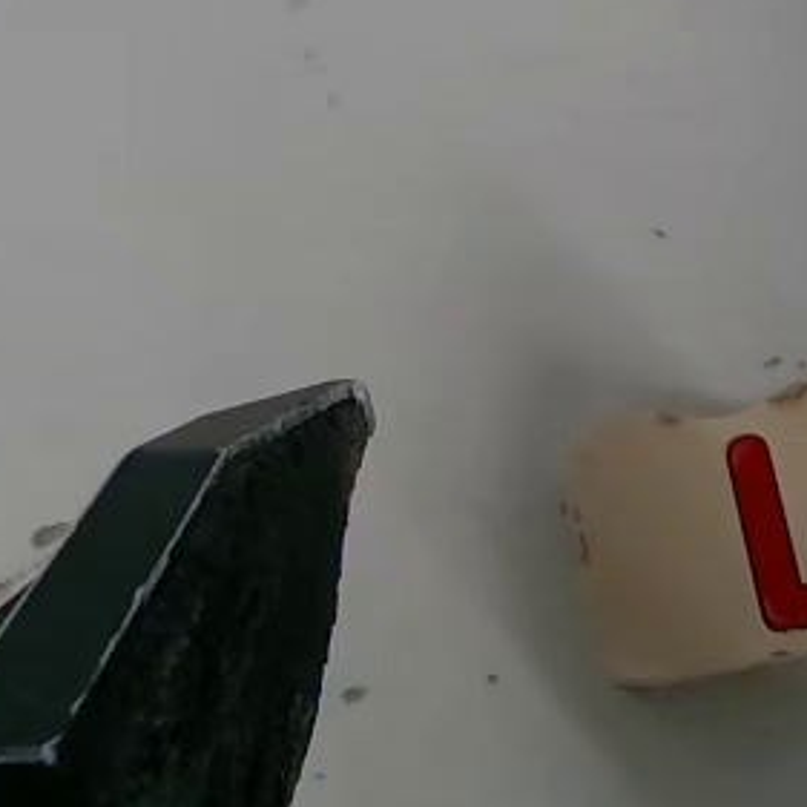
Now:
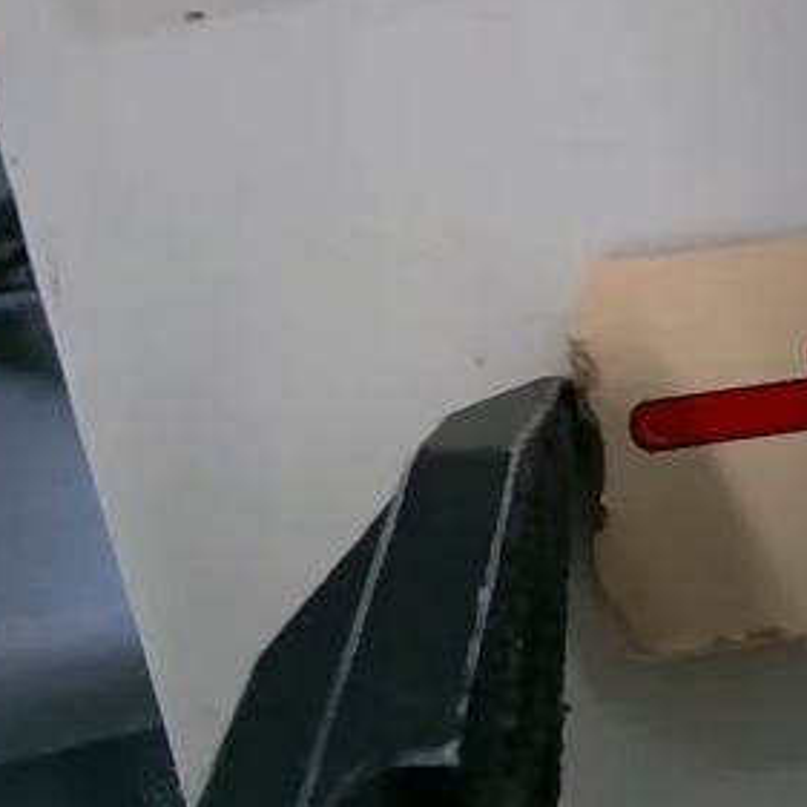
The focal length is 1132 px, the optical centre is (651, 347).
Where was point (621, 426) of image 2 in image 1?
moved
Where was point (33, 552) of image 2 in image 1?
out of view
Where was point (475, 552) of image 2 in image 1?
on the gripper
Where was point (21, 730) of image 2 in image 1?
out of view
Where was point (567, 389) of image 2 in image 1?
on the gripper
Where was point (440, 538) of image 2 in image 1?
on the gripper
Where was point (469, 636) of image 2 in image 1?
on the gripper
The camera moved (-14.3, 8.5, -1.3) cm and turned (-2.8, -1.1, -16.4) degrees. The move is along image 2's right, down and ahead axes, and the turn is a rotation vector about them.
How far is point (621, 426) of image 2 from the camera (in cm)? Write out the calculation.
Match in image 1: it moved, so can't triangulate
Estimated depth: about 10.1 cm
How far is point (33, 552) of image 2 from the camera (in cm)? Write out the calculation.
Match in image 1: out of view, so can't triangulate
Estimated depth: about 26.1 cm
